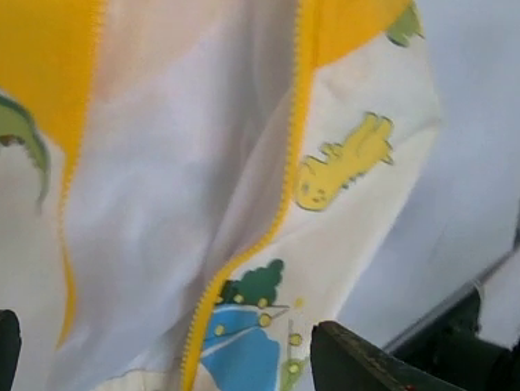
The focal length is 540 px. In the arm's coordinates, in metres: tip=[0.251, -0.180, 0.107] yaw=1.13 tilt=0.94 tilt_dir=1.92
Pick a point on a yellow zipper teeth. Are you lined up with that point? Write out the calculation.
Yellow zipper teeth: at (304, 37)
Going straight down, the gripper lands at: (34, 275)
Offset right in the picture ≈ 0.081 m
Offset up in the picture ≈ 0.084 m
Picture right, in the arm's axes = (cos(yaw), sin(yaw)) = (cos(1.13), sin(1.13)) = (0.427, 0.904)
Picture up, in the arm's axes = (-sin(yaw), cos(yaw)) = (-0.904, 0.427)
Move = offset right × picture right + offset up × picture up = 0.081 × (0.427, 0.904) + 0.084 × (-0.904, 0.427) = (-0.041, 0.109) m
Goal = tip + move = (0.251, -0.180) + (-0.041, 0.109) = (0.210, -0.071) m
Distance to move = √((-0.041)² + 0.109²) = 0.116 m
Lined up (within 0.02 m)? 0.116 ≥ 0.02, so no
